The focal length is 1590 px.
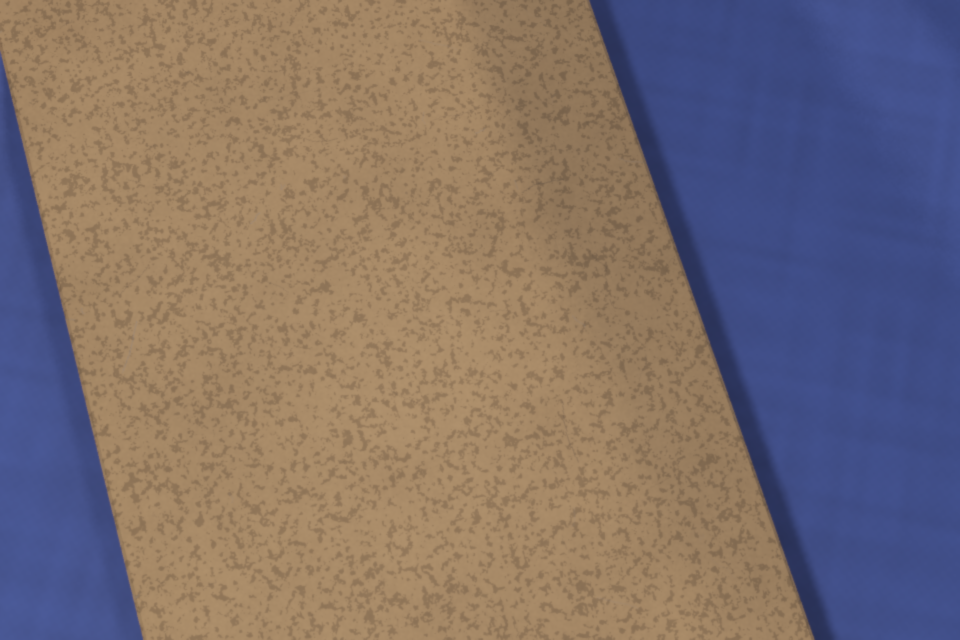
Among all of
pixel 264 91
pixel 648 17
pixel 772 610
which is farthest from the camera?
pixel 648 17

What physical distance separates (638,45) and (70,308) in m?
0.147

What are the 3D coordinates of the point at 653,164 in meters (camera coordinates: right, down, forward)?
(0.041, -0.036, 0.374)

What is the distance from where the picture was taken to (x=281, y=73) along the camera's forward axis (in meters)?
0.352

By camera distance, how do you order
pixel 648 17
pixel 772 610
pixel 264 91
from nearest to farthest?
pixel 772 610 < pixel 264 91 < pixel 648 17

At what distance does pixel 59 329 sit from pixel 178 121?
0.178 ft

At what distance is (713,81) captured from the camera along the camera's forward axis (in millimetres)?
380

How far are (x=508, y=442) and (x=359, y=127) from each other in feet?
0.253

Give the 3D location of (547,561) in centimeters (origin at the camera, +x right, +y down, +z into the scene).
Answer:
(1.4, 4.9, 32.4)

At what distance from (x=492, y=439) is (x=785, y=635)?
0.234 feet

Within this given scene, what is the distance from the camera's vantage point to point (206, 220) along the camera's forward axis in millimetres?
341

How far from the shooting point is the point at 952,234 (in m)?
0.372

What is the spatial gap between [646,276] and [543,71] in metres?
0.052

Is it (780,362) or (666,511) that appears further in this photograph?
(780,362)

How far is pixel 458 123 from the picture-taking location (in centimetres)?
35.0

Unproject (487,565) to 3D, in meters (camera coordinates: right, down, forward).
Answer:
(0.002, 0.050, 0.324)

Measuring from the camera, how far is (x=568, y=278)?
341mm

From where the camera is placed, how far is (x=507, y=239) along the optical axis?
34.3 centimetres

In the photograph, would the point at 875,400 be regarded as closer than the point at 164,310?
No

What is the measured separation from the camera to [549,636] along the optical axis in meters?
0.320

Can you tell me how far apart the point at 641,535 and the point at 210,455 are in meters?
0.090

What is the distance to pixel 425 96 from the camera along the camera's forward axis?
1.154 ft

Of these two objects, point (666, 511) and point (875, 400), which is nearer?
point (666, 511)
